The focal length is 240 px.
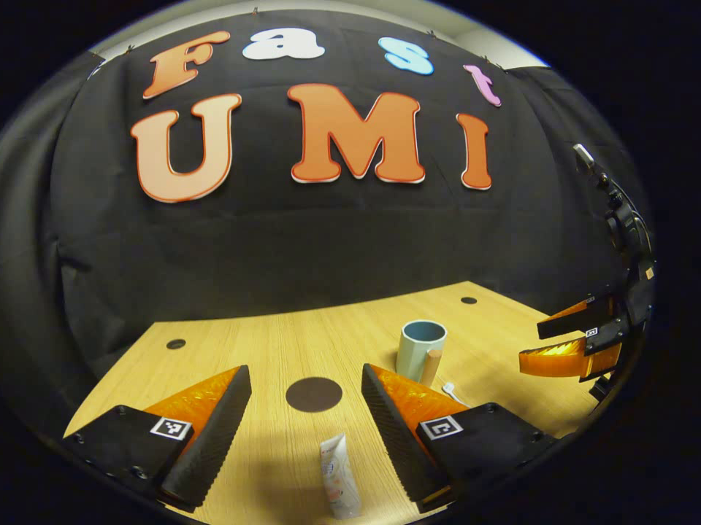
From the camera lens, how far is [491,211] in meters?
0.835

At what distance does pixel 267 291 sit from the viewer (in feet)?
2.180

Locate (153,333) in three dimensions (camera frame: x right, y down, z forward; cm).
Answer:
(-61.7, 26.2, 51.7)

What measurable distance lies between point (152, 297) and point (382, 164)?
859 mm

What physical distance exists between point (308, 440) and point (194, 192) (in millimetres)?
680

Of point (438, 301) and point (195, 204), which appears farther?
point (438, 301)

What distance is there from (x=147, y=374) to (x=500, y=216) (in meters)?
1.369

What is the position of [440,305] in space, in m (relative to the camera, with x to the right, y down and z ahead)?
(0.312, 0.158, 0.744)

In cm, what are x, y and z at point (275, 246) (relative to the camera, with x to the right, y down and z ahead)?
(-20.6, -5.1, 62.3)

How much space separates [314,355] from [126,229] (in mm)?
681

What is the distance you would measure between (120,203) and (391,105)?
89.6cm

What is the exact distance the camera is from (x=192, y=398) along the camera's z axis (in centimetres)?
7.8

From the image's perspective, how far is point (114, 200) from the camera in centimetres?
39.7

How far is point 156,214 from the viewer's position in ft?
1.550

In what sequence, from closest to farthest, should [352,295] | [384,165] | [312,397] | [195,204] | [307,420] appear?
[307,420] < [312,397] < [195,204] < [384,165] < [352,295]

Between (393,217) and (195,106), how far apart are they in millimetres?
707

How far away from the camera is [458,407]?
86 mm

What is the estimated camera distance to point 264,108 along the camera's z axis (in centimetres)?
47.5

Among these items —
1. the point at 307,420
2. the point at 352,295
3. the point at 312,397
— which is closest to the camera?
the point at 307,420

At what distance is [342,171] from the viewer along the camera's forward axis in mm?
608

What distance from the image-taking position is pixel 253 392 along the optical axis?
36.0 centimetres

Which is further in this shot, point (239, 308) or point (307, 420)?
point (239, 308)

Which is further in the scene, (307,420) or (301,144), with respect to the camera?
(301,144)
